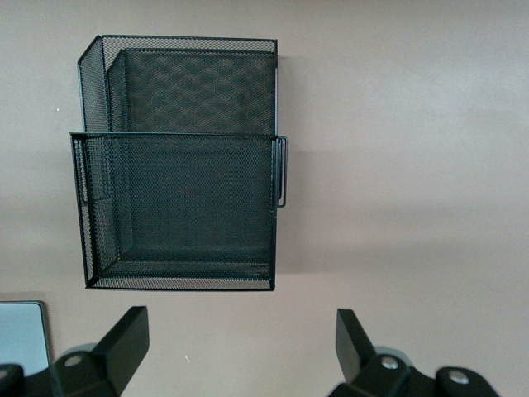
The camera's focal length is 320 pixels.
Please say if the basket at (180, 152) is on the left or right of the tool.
Left.
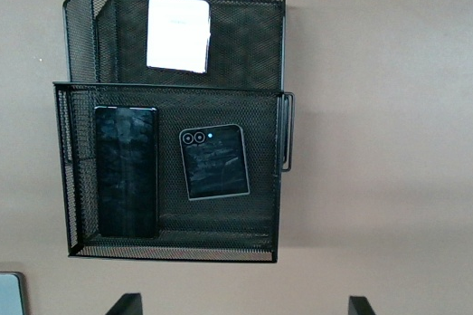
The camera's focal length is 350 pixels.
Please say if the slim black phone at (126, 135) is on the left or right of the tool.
Left.
